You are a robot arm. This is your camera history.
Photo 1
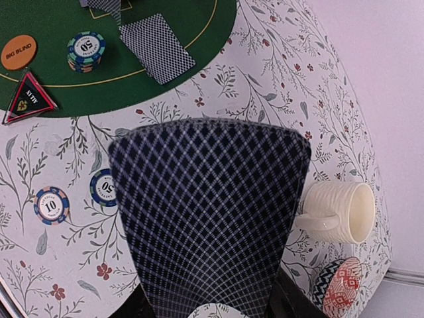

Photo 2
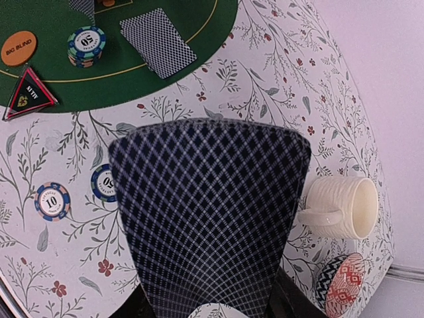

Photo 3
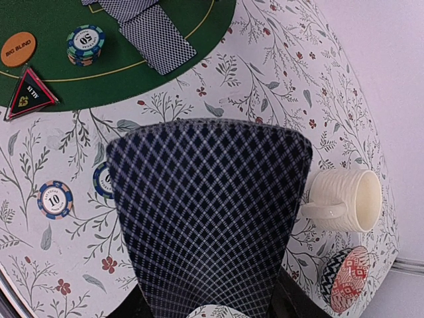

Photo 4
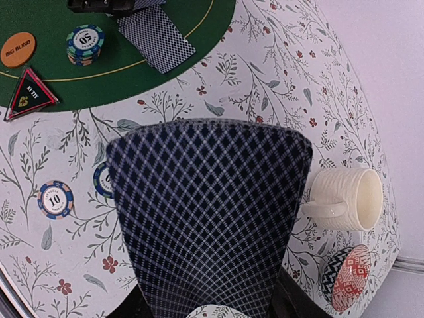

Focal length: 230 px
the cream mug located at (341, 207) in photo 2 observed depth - 26 cm
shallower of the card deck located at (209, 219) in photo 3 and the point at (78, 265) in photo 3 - the card deck located at (209, 219) in photo 3
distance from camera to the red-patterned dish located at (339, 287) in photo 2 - 32 cm
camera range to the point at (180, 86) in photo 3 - 26 cm
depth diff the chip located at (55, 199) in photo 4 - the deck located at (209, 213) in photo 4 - 13 cm
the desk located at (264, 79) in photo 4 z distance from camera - 31 cm
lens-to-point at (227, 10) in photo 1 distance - 31 cm
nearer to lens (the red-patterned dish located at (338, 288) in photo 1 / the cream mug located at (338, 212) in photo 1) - the cream mug
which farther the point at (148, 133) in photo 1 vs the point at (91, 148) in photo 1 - the point at (91, 148) in photo 1
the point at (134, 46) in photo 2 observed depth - 23 cm
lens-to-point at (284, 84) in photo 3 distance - 33 cm
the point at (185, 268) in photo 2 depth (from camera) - 6 cm
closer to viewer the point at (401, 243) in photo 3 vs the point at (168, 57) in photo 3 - the point at (168, 57) in photo 3
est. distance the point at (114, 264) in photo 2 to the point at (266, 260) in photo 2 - 20 cm
